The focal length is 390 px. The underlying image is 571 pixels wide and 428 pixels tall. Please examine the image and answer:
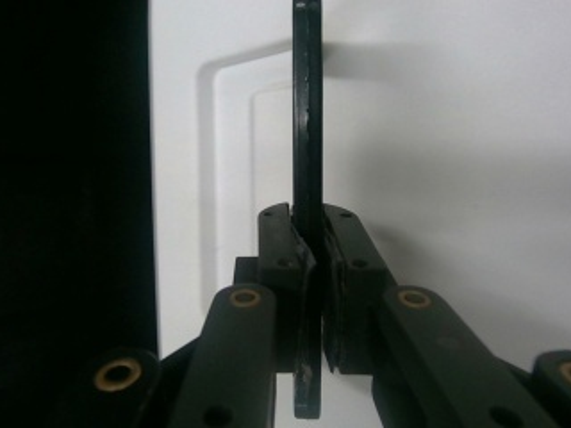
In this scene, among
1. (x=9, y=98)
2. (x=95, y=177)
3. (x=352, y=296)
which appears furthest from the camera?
(x=95, y=177)

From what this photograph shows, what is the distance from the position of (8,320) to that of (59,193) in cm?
31.9

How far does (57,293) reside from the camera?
950 millimetres

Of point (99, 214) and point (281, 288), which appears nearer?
point (281, 288)

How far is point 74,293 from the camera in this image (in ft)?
3.205

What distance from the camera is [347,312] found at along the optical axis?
0.253ft

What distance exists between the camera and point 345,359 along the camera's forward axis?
0.079 m

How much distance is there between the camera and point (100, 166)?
39.55 inches

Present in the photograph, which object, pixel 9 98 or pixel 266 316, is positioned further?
pixel 9 98

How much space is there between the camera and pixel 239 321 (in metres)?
0.066

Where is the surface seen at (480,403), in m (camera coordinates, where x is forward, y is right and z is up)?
(0.049, 0.024, -0.024)

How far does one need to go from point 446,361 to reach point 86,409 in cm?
4.9

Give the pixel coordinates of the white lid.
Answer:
(471, 134)

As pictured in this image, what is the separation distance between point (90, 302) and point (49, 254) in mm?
166

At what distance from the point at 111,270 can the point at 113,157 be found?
30.0cm

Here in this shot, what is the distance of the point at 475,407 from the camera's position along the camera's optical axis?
48 mm

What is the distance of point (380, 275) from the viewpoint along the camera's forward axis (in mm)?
77

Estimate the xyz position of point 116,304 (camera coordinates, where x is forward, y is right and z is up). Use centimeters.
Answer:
(103.4, -45.9, -24.5)
